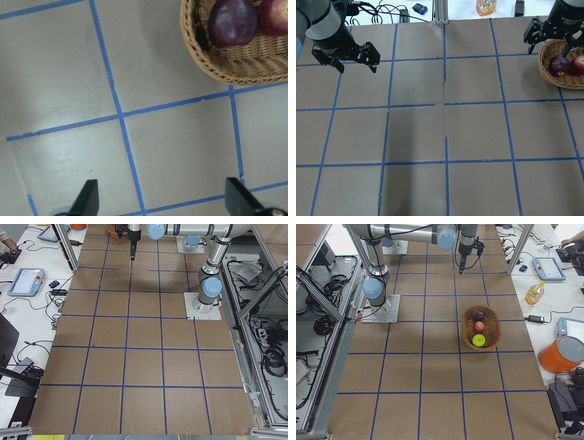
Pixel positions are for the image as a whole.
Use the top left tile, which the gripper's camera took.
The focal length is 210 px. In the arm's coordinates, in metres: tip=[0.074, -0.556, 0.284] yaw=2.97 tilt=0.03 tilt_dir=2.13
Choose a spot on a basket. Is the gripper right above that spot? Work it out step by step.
Basket: pixel (216, 67)
Going straight down, the gripper lands at: (148, 117)
Offset right in the picture: about 0.117 m
Offset up in the picture: about 0.096 m
Picture right, in the arm's axes = (cos(yaw), sin(yaw)) = (cos(2.97), sin(2.97)) = (-0.985, 0.171)
Picture up, in the arm's axes = (-sin(yaw), cos(yaw)) = (-0.171, -0.985)
Move = offset right * picture right + offset up * picture up = 0.117 * (-0.985, 0.171) + 0.096 * (-0.171, -0.985) = (-0.132, -0.075) m
Target = tip + move = (0.074, -0.556) + (-0.132, -0.075) = (-0.058, -0.631) m
Length of the move = sqrt((-0.132)^2 + (-0.075)^2) = 0.152 m
Lined up (within 0.02 m)? 0.152 >= 0.02, so no
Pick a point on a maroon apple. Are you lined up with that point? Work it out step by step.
Maroon apple: pixel (233, 21)
Going straight down, the gripper lands at: (148, 117)
Offset right in the picture: about 0.144 m
Offset up in the picture: about 0.172 m
Picture right, in the arm's axes = (cos(yaw), sin(yaw)) = (cos(2.97), sin(2.97)) = (-0.985, 0.171)
Picture up, in the arm's axes = (-sin(yaw), cos(yaw)) = (-0.171, -0.985)
Move = offset right * picture right + offset up * picture up = 0.144 * (-0.985, 0.171) + 0.172 * (-0.171, -0.985) = (-0.171, -0.145) m
Target = tip + move = (0.074, -0.556) + (-0.171, -0.145) = (-0.097, -0.701) m
Length of the move = sqrt((-0.171)^2 + (-0.145)^2) = 0.224 m
Lined up (within 0.02 m)? 0.224 >= 0.02, so no
